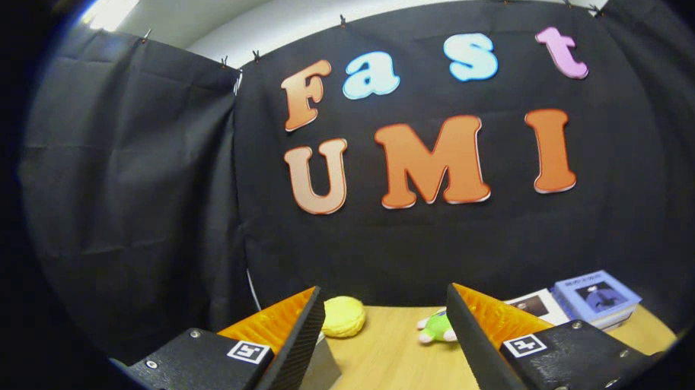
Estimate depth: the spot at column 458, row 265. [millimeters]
Roughly 714 mm from the viewpoint.

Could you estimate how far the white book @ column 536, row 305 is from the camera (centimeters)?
Around 42.6 cm.

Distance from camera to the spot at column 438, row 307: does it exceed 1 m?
no

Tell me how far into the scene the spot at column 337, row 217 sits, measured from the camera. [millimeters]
I'd say 910 mm.

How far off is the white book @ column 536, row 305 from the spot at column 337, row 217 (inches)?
Close to 28.6 in.

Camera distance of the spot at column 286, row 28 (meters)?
1.551 m.

